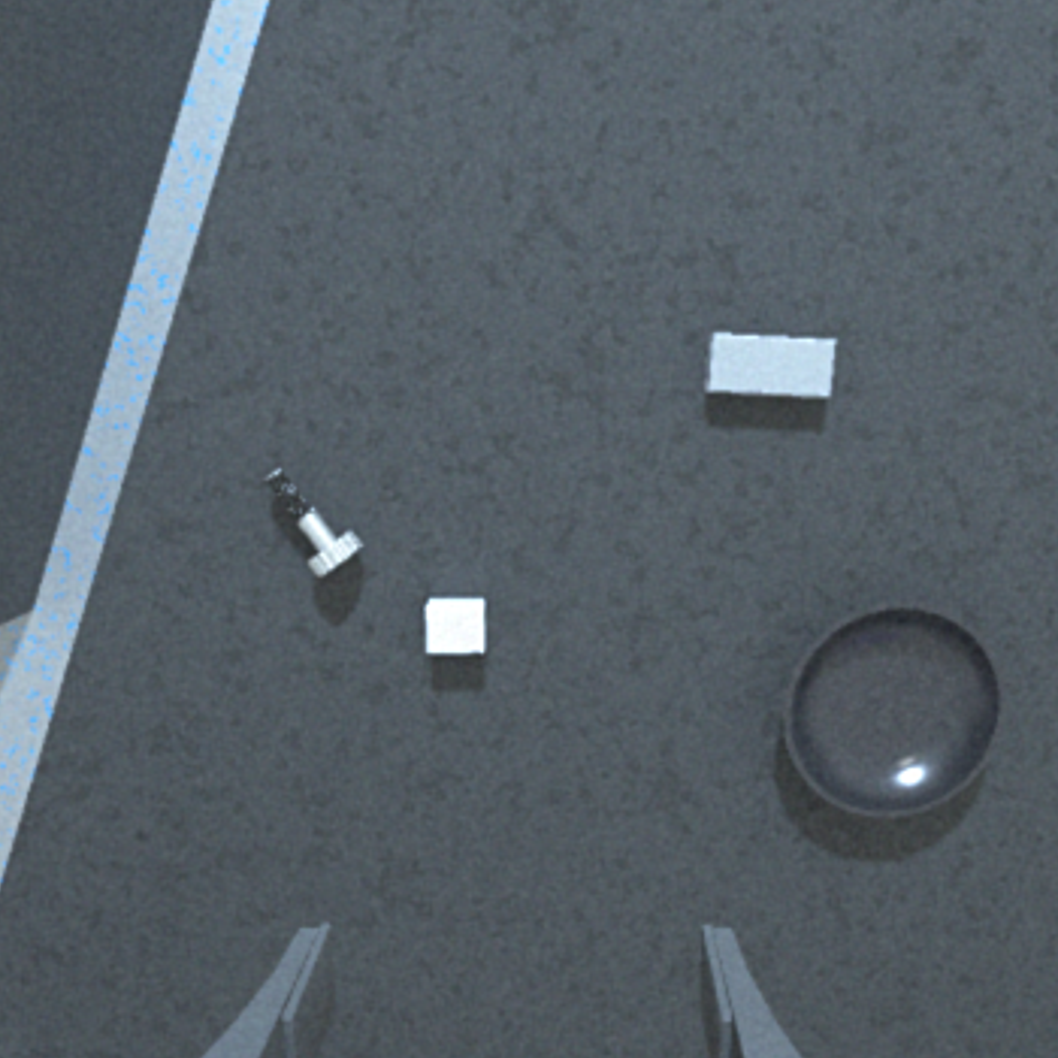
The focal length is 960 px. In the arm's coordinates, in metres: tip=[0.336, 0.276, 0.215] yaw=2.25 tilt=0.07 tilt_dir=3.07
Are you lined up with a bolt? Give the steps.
Bolt: pixel (312, 527)
Going straight down, the gripper lands at: (522, 598)
Offset right in the picture ≈ -0.091 m
Offset up in the picture ≈ 0.036 m
Picture right, in the arm's axes = (cos(yaw), sin(yaw)) = (cos(2.25), sin(2.25)) = (-0.628, 0.778)
Picture up, in the arm's axes = (-sin(yaw), cos(yaw)) = (-0.778, -0.628)
Move = offset right × picture right + offset up × picture up = -0.091 × (-0.628, 0.778) + 0.036 × (-0.778, -0.628) = (0.029, -0.093) m
New position = tip + move = (0.336, 0.276) + (0.029, -0.093) = (0.365, 0.183) m
Length of the move = √(0.029² + (-0.093)²) = 0.097 m
Lined up (within 0.02 m)? 0.097 ≥ 0.02, so no
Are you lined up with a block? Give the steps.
Block: pixel (454, 627)
Going straight down, the gripper lands at: (522, 598)
Offset right in the picture ≈ -0.030 m
Offset up in the picture ≈ -0.009 m
Picture right, in the arm's axes = (cos(yaw), sin(yaw)) = (cos(2.25), sin(2.25)) = (-0.628, 0.778)
Picture up, in the arm's axes = (-sin(yaw), cos(yaw)) = (-0.778, -0.628)
Move = offset right × picture right + offset up × picture up = -0.030 × (-0.628, 0.778) + (-0.009) × (-0.778, -0.628) = (0.026, -0.018) m
New position = tip + move = (0.336, 0.276) + (0.026, -0.018) = (0.362, 0.258) m
Length of the move = √(0.026² + (-0.018)²) = 0.032 m
Lined up (within 0.02 m)? 0.032 ≥ 0.02, so no
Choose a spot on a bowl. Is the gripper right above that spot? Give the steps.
Bowl: pixel (893, 708)
Going straight down, the gripper lands at: (522, 598)
Offset right in the picture ≈ 0.179 m
Offset up in the picture ≈ -0.057 m
Picture right, in the arm's axes = (cos(yaw), sin(yaw)) = (cos(2.25), sin(2.25)) = (-0.628, 0.778)
Picture up, in the arm's axes = (-sin(yaw), cos(yaw)) = (-0.778, -0.628)
Move = offset right × picture right + offset up × picture up = 0.179 × (-0.628, 0.778) + (-0.057) × (-0.778, -0.628) = (-0.068, 0.175) m
New position = tip + move = (0.336, 0.276) + (-0.068, 0.175) = (0.268, 0.451) m
Length of the move = √((-0.068)² + 0.175²) = 0.188 m
Lined up (within 0.02 m)? 0.188 ≥ 0.02, so no
